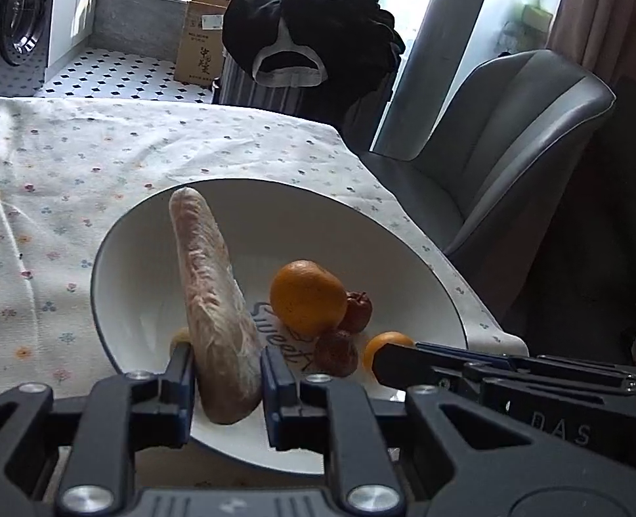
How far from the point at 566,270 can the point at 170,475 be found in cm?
127.5

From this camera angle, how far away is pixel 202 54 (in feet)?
7.28

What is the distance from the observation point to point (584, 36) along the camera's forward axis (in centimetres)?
93.0

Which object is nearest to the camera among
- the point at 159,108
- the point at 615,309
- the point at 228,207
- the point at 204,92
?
the point at 228,207

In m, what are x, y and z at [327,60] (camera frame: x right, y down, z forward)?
(0.035, -0.465, 1.095)

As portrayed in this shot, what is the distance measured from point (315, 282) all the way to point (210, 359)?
0.14 m

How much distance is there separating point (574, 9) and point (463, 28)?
0.30 metres

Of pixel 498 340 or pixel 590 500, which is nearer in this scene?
pixel 590 500

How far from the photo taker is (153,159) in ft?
1.22

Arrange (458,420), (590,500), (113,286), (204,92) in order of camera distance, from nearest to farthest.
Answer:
(590,500), (458,420), (113,286), (204,92)

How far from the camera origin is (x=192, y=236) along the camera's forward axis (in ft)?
0.49

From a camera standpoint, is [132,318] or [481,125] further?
[481,125]

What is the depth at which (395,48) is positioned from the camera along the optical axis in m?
1.15

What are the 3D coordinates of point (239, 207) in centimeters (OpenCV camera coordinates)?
(-5.0, -3.2, 30.9)

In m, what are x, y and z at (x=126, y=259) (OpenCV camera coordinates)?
(-0.099, 0.001, 0.240)

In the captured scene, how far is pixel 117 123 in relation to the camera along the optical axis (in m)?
0.40

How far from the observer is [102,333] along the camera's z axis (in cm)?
19.0

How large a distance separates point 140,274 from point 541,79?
41.08 inches

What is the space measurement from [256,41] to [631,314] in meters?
1.19

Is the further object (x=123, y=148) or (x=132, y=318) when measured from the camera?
(x=123, y=148)

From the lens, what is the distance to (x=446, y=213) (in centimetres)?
111.8

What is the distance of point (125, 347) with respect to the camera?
0.20 m

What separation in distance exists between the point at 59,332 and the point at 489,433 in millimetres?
216
